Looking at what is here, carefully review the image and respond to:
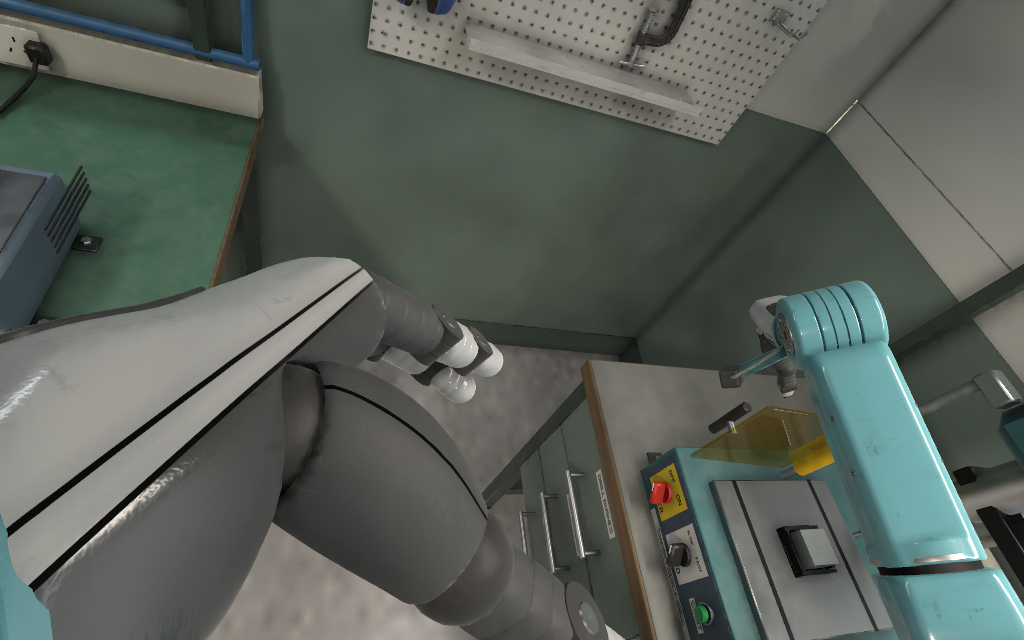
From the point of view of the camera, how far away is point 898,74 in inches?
47.56

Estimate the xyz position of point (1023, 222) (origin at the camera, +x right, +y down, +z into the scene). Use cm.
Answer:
(97.1, -18.5, 95.7)

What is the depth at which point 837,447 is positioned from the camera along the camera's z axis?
1.293 feet

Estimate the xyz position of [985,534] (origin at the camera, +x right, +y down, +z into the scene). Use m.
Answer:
(0.683, 0.309, 0.727)

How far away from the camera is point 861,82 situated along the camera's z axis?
1.259 m

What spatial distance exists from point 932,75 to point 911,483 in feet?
4.022

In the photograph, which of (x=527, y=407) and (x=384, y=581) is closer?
(x=384, y=581)

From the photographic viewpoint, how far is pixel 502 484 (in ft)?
4.778

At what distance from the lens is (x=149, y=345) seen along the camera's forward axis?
0.209 ft

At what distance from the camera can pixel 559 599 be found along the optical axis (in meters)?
0.109

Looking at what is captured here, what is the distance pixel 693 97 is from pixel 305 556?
1.564 metres

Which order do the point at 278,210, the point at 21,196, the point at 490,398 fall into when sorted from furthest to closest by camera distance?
1. the point at 490,398
2. the point at 278,210
3. the point at 21,196

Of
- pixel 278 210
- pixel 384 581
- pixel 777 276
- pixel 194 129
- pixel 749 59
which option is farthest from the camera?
pixel 777 276

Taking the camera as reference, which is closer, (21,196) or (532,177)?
(21,196)

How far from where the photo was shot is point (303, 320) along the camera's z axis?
0.093 meters

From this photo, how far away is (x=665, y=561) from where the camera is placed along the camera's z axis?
0.807 meters

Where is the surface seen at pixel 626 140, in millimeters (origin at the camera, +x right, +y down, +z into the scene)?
(299, -468, 1315)

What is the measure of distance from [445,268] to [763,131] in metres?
0.991

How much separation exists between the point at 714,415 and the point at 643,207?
28.31 inches

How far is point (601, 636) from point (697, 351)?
176.1cm

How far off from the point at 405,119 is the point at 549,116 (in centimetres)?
34.7

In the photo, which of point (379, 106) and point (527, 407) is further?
point (527, 407)

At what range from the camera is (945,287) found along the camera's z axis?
106.6 cm
